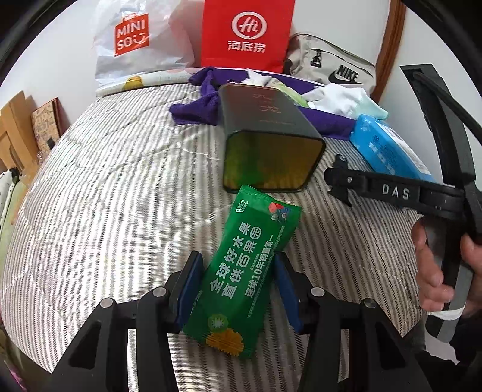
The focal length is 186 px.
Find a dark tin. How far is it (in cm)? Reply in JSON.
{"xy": [268, 141], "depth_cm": 12.3}
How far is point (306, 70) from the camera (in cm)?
38.6
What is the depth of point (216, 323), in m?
0.099
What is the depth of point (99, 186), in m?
0.152
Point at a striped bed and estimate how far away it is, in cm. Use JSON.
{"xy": [120, 196], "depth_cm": 14.8}
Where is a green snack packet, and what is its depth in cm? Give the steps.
Pixel: (246, 271)
Endpoints: (212, 259), (269, 283)
Size in pixels = sqrt((269 - 212)^2 + (283 - 259)^2) = 62 px
Actual size: about 4.2 cm
Depth = focal length * actual size / size in pixels = 186 * 4.2 / 62 = 12.6 cm
